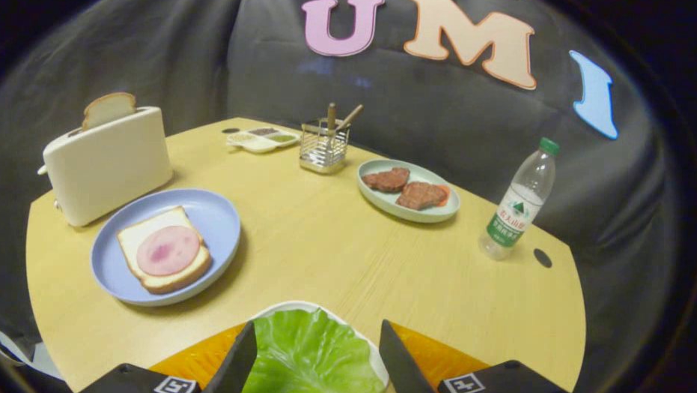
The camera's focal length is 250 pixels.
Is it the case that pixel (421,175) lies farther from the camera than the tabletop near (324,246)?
Yes
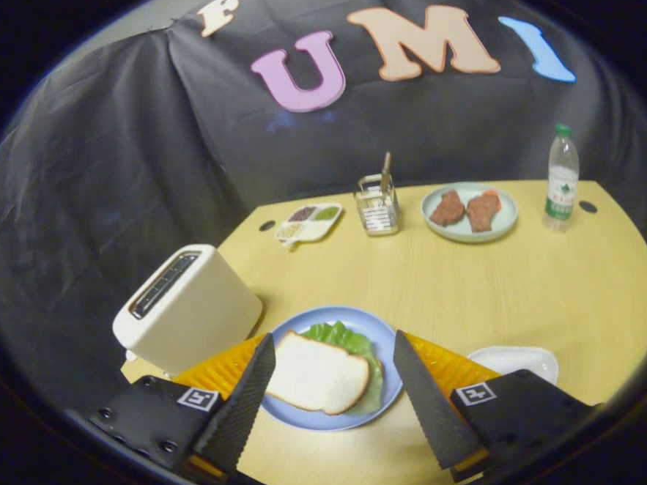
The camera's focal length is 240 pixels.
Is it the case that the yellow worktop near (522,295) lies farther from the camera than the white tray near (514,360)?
Yes
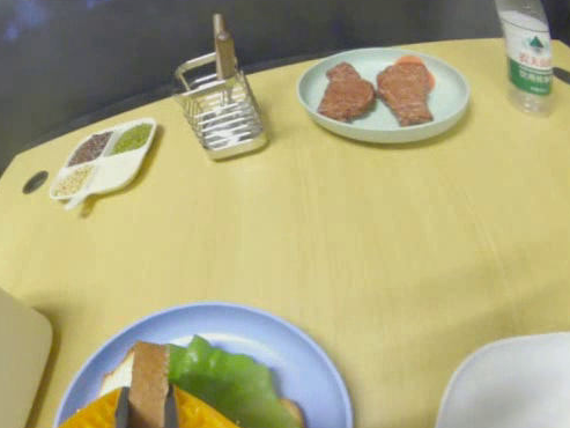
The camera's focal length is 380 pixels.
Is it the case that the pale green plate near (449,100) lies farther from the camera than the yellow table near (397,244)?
Yes
